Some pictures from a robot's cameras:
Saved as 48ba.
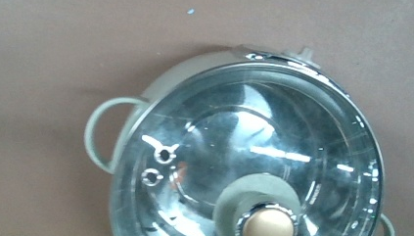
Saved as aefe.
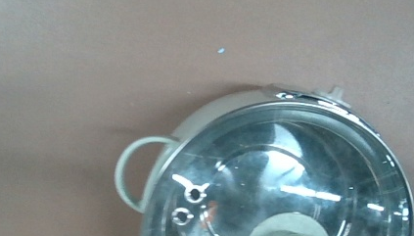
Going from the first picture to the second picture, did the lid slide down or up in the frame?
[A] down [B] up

A

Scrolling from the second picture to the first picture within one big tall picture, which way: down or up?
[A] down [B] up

A

